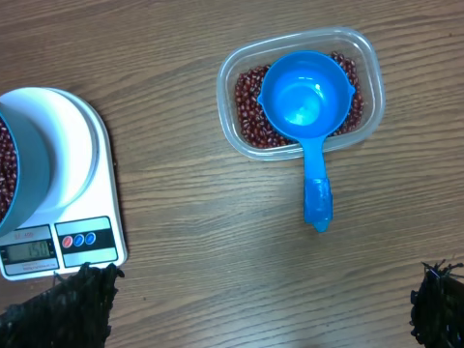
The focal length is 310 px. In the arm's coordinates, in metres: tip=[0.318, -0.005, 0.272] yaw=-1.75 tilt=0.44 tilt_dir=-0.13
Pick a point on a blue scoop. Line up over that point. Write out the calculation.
Blue scoop: at (306, 88)
Going straight down, the gripper lands at: (275, 205)
Offset right in the image ≈ 0.033 m
Offset up in the image ≈ 0.130 m
Image right, in the arm's axes = (cos(yaw), sin(yaw)) = (cos(-1.75), sin(-1.75)) = (-0.178, -0.984)
Image up, in the arm's axes = (-sin(yaw), cos(yaw)) = (0.984, -0.178)
Move = offset right * image right + offset up * image up = 0.033 * (-0.178, -0.984) + 0.130 * (0.984, -0.178) = (0.122, -0.056) m
Target = tip + move = (0.318, -0.005) + (0.122, -0.056) = (0.440, -0.061) m
Distance to move = sqrt(0.122^2 + (-0.056)^2) = 0.134 m
Lined up before the move (within 0.02 m)? 0.134 >= 0.02, so no
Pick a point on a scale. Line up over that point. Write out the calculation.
Scale: at (71, 235)
Going straight down, the gripper lands at: (275, 205)
Offset right in the image ≈ -0.239 m
Offset up in the image ≈ -0.037 m
Image right, in the arm's axes = (cos(yaw), sin(yaw)) = (cos(-1.75), sin(-1.75)) = (-0.178, -0.984)
Image up, in the arm's axes = (-sin(yaw), cos(yaw)) = (0.984, -0.178)
Move = offset right * image right + offset up * image up = -0.239 * (-0.178, -0.984) + (-0.037) * (0.984, -0.178) = (0.006, 0.242) m
Target = tip + move = (0.318, -0.005) + (0.006, 0.242) = (0.324, 0.237) m
Distance to move = sqrt(0.006^2 + 0.242^2) = 0.242 m
Lined up before the move (within 0.02 m)? 0.242 >= 0.02, so no
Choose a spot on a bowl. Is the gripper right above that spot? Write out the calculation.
Bowl: at (23, 213)
Going straight down, the gripper lands at: (275, 205)
Offset right in the image ≈ -0.247 m
Offset up in the image ≈ -0.005 m
Image right, in the arm's axes = (cos(yaw), sin(yaw)) = (cos(-1.75), sin(-1.75)) = (-0.178, -0.984)
Image up, in the arm's axes = (-sin(yaw), cos(yaw)) = (0.984, -0.178)
Move = offset right * image right + offset up * image up = -0.247 * (-0.178, -0.984) + (-0.005) * (0.984, -0.178) = (0.039, 0.244) m
Target = tip + move = (0.318, -0.005) + (0.039, 0.244) = (0.357, 0.239) m
Distance to move = sqrt(0.039^2 + 0.244^2) = 0.247 m
Lined up (within 0.02 m)? 0.247 >= 0.02, so no
